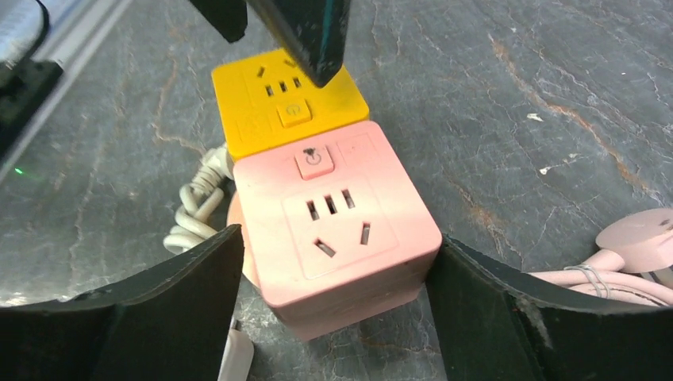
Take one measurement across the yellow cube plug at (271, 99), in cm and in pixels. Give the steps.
Real size: about 5.8 cm
Edges: (221, 116), (349, 74)
Size in the image = sqrt((349 - 221)^2 + (116 - 74)^2) = 135 px
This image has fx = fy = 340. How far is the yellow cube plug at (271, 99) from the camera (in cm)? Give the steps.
Depth = focal length * real size / size in the image = 340 * 5.8 / 135 = 14.6 cm
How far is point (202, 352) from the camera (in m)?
0.10
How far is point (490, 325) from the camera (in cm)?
8.1
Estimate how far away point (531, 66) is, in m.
0.27
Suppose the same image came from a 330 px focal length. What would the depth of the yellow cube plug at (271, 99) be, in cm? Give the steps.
Depth = focal length * real size / size in the image = 330 * 5.8 / 135 = 14.2 cm
